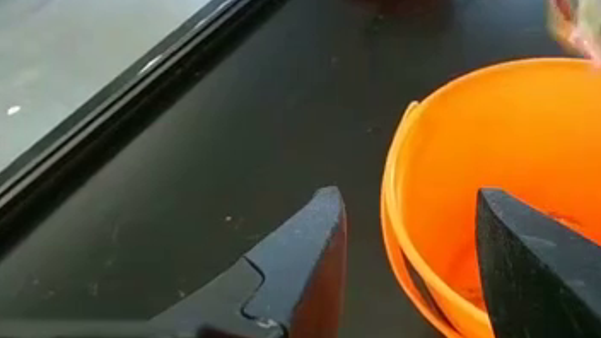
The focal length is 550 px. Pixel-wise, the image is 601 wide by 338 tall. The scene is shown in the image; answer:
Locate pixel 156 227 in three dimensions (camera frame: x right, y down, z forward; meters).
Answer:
(-0.100, 0.040, 0.401)

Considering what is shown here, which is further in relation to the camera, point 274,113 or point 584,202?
point 274,113

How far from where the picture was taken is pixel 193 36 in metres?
0.517

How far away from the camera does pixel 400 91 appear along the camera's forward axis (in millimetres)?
432

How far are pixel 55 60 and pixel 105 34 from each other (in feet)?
0.675

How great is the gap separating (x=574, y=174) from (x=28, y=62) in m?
2.288

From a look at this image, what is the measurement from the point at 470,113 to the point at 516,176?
53mm

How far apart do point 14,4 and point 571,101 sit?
2.779m

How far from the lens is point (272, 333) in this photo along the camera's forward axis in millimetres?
60

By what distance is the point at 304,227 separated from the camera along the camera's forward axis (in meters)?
0.087

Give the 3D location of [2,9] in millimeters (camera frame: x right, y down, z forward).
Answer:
(-1337, -722, 2529)

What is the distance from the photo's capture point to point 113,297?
0.370 meters

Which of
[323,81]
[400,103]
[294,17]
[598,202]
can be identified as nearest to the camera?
[598,202]

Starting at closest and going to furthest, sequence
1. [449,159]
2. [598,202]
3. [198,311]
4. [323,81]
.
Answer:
[198,311]
[449,159]
[598,202]
[323,81]

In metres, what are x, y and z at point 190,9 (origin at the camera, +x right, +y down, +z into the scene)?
(-0.432, -0.633, 2.179)

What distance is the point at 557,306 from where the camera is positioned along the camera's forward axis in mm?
67

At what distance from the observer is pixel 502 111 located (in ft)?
0.875

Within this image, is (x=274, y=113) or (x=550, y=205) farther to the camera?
(x=274, y=113)

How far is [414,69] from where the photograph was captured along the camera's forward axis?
446 mm

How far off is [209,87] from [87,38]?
1.925 metres

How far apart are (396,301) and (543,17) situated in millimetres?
288

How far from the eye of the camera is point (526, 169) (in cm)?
28.8

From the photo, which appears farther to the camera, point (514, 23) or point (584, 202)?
point (514, 23)
